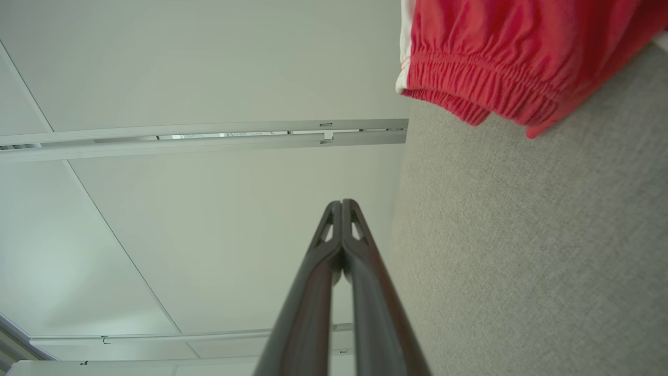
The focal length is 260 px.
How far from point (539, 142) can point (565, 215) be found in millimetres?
44

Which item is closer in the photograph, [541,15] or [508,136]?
[541,15]

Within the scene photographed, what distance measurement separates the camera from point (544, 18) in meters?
0.090

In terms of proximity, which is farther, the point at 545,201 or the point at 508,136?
the point at 508,136

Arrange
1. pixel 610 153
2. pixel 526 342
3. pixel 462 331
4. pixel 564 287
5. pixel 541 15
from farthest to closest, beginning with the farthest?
pixel 462 331 → pixel 526 342 → pixel 564 287 → pixel 610 153 → pixel 541 15

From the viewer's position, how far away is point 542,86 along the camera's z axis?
0.326 feet

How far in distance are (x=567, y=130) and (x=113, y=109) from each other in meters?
0.826

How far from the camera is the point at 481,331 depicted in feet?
0.692

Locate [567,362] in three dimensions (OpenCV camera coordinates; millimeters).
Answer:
(130, 99, 136)

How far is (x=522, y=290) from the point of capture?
16.7 cm

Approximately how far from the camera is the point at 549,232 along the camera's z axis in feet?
0.475

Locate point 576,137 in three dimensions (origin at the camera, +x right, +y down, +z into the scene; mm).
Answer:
(123, -24, 127)

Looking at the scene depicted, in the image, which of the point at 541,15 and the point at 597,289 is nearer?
the point at 541,15

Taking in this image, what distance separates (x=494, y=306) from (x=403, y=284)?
236 mm

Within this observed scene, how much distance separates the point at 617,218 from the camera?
0.110 meters

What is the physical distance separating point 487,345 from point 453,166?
0.154 meters

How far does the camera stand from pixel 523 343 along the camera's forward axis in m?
0.167

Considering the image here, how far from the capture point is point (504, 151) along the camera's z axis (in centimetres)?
17.8

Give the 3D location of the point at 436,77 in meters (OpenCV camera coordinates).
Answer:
(0.053, -0.057, 0.134)

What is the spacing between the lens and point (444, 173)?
10.56 inches

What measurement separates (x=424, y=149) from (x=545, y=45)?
0.230 meters

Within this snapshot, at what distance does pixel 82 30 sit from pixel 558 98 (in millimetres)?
815

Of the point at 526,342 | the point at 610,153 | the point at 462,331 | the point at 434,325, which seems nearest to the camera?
the point at 610,153
